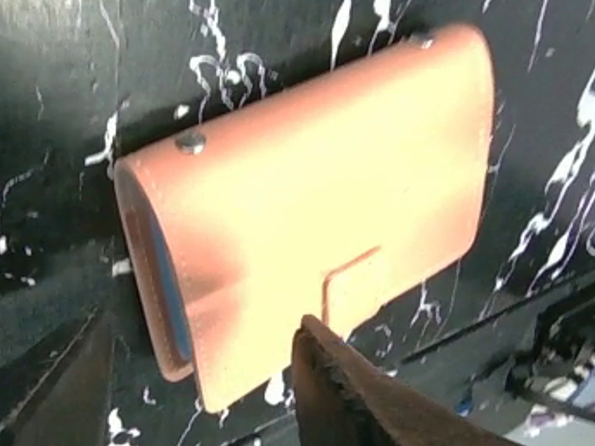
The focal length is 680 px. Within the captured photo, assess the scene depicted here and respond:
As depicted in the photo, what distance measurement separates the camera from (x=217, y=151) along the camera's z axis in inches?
5.83

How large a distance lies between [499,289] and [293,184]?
7.85 inches

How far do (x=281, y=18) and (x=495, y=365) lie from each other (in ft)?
0.927

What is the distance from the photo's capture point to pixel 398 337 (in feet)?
0.952

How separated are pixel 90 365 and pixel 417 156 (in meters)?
0.103

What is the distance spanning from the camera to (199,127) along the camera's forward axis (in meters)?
0.150

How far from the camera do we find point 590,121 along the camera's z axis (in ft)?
0.979

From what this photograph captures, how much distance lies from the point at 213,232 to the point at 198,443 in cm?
11.3

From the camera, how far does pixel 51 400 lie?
9.2 centimetres

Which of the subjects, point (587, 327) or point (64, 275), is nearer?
point (64, 275)

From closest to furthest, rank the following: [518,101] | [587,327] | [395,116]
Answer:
[395,116], [518,101], [587,327]

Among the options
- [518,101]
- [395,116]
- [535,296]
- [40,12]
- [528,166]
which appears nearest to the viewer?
[40,12]

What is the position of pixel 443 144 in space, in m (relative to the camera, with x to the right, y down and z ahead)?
(0.039, -0.021, 0.190)

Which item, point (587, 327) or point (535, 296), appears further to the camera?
point (587, 327)

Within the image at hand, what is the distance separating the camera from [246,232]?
0.157 meters

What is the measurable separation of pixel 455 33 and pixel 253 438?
16.4cm

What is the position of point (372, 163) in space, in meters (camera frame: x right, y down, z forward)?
(0.018, -0.015, 0.174)

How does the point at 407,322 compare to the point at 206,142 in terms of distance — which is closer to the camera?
the point at 206,142

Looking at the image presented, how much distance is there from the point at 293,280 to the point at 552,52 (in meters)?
0.138

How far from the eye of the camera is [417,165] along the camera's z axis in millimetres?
186

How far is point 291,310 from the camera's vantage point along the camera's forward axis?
0.589ft

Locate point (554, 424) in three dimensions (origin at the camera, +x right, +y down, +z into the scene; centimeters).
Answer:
(18.7, 14.8, 51.9)

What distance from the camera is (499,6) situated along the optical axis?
0.215 meters
